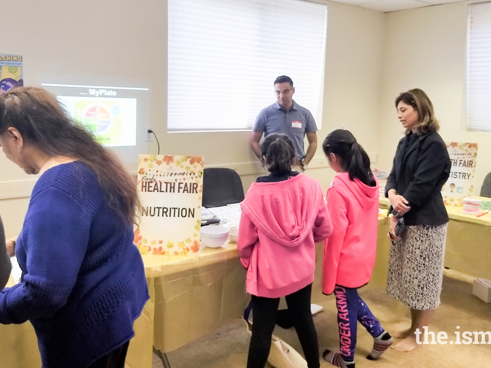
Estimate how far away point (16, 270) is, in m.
1.63
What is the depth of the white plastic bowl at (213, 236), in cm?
193.9
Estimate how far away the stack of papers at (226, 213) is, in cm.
249.0
